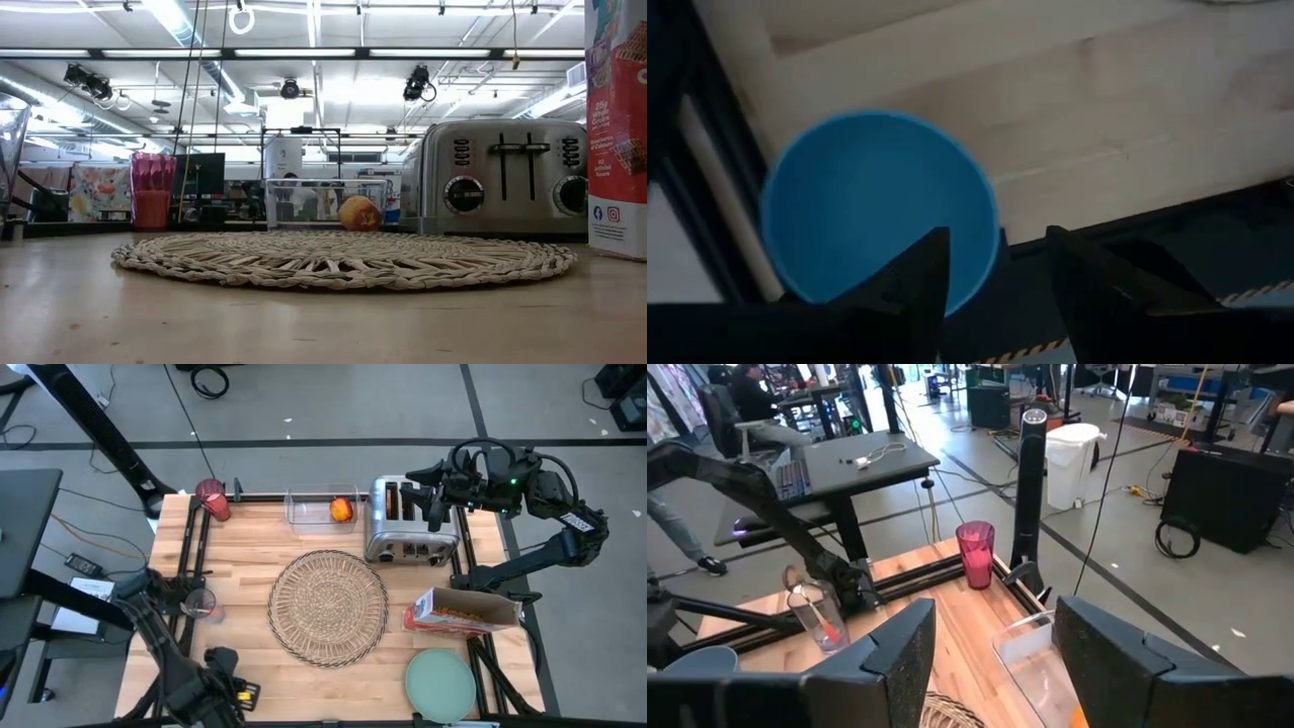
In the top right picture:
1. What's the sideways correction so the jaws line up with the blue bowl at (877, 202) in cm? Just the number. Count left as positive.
+8.3
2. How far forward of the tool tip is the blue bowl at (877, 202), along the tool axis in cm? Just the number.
13.4
